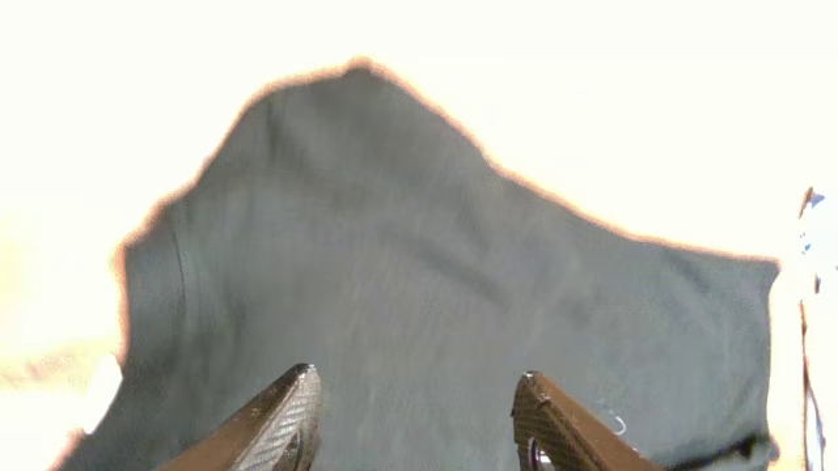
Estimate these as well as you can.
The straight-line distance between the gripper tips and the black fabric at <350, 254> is 155 millimetres.
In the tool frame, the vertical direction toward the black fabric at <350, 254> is down.
